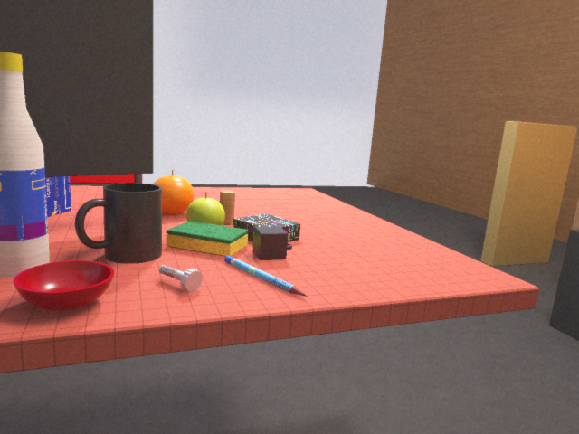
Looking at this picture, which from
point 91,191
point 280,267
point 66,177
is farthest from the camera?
point 91,191

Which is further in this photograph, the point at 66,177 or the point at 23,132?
the point at 66,177

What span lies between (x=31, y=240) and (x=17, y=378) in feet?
3.683

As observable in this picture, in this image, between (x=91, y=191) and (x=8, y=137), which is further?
(x=91, y=191)

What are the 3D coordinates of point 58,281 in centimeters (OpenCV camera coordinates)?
(-23.3, 6.5, 43.4)

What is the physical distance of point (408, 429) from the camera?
1222 millimetres

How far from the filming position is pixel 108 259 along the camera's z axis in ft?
1.755

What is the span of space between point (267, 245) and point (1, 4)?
43.9 cm

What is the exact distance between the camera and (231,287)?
1.566ft

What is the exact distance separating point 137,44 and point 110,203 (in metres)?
0.276

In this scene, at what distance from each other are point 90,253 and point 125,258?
0.062 metres

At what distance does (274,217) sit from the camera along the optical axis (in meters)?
0.708

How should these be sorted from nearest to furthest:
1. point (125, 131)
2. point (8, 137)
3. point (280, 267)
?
1. point (8, 137)
2. point (280, 267)
3. point (125, 131)

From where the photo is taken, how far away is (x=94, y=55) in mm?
608

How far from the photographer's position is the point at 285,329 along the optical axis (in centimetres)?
43.1

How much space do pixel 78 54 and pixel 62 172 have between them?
16.4 centimetres

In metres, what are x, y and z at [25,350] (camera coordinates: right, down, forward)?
(-0.213, 0.108, 0.349)

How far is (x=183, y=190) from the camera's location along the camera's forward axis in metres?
0.759

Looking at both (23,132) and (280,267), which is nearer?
(23,132)

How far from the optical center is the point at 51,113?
0.586 m

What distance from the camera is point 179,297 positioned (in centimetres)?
44.4

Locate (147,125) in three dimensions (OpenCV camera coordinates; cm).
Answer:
(-22.5, -14.5, 68.1)

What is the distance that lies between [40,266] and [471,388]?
1.428 m
